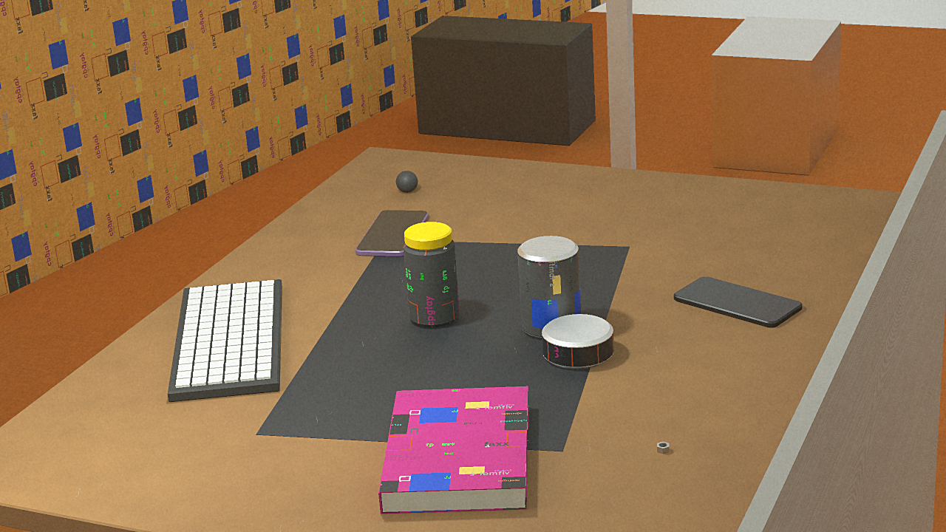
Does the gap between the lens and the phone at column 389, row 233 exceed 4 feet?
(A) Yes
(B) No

A

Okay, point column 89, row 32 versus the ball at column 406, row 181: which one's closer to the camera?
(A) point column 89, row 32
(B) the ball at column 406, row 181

B

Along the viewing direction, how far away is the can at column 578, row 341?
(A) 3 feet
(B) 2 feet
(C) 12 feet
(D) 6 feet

D

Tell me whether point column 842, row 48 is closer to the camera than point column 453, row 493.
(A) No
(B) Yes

A

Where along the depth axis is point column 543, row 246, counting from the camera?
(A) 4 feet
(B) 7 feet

B

